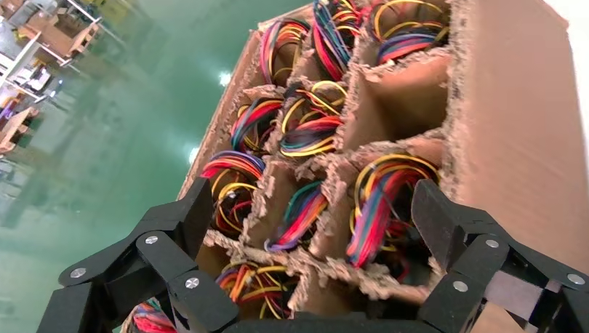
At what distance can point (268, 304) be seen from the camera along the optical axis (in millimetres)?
258

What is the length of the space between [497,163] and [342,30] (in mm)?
222

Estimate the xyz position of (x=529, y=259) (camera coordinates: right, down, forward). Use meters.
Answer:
(0.075, 0.029, 0.099)

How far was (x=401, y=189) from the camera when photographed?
26.2 cm

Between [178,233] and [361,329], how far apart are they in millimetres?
77

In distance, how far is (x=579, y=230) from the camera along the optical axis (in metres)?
0.242

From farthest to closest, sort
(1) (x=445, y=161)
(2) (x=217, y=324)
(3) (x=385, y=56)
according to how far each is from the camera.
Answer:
1. (3) (x=385, y=56)
2. (1) (x=445, y=161)
3. (2) (x=217, y=324)

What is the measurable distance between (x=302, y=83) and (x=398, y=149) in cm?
14.2

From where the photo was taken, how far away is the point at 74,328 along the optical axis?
0.074 metres

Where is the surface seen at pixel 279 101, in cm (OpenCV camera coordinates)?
(-1.7, -7.4, 36.1)

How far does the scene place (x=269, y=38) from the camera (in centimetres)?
39.2

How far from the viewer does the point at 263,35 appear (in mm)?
396

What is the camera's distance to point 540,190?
229 mm

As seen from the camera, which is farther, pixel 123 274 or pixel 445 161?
pixel 445 161

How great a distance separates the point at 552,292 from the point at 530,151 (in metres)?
0.184

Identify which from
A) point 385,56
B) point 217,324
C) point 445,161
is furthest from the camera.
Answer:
point 385,56

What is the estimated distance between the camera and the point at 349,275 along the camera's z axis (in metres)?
0.231

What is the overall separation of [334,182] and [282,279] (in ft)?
0.312

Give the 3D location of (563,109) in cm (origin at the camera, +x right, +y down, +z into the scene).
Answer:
(24.0, -5.1, 27.9)

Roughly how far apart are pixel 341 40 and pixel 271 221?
212mm

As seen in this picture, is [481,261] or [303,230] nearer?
[481,261]

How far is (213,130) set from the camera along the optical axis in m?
0.382

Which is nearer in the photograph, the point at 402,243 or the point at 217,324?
the point at 217,324
